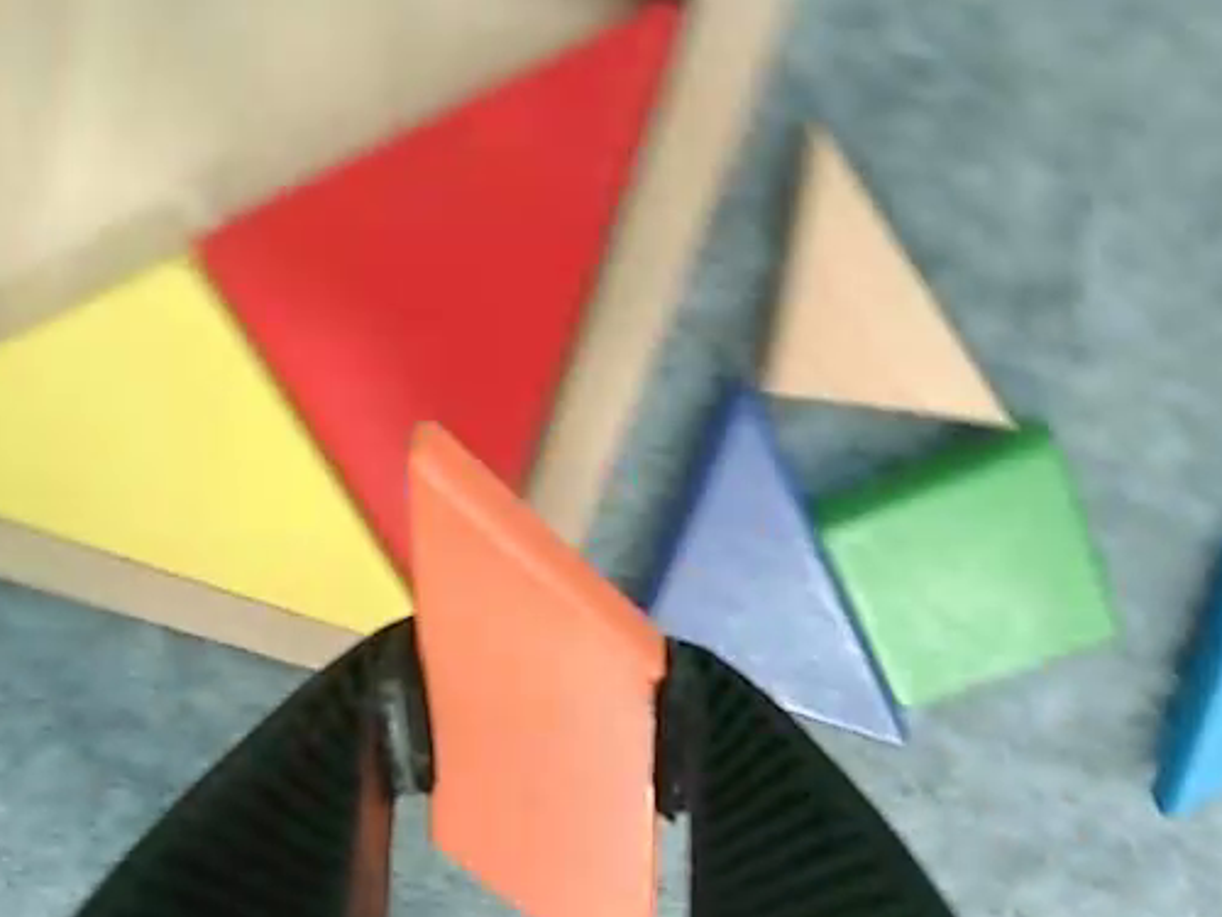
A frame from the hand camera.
Question: When the blue triangle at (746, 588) is spotted before the green square during a straight side-to-side glance across the photo, toward which side, left or right, is the glance moving?
[A] left [B] right
Answer: [B] right

Question: Does nudging the green square on its left side, as the camera sees it, move it farther or closer, relative to the blue triangle?
[A] farther [B] closer
Answer: [A] farther

